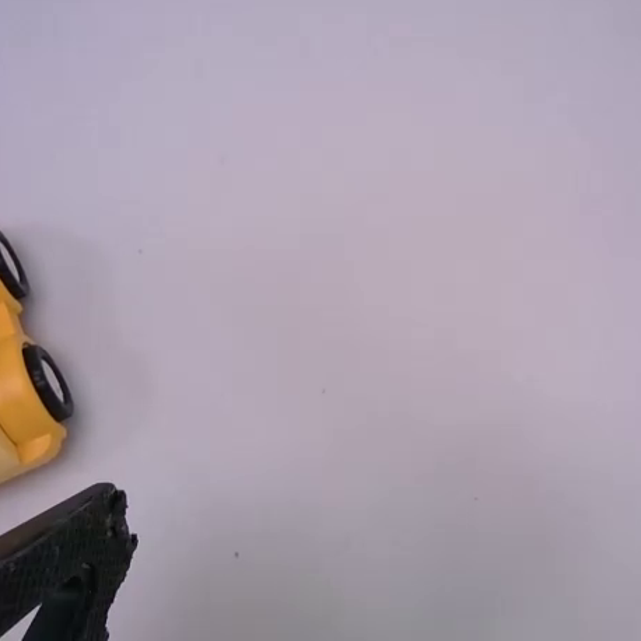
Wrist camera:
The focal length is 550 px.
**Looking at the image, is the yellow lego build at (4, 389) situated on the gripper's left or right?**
left

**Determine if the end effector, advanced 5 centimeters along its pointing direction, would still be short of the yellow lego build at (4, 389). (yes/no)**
Yes.

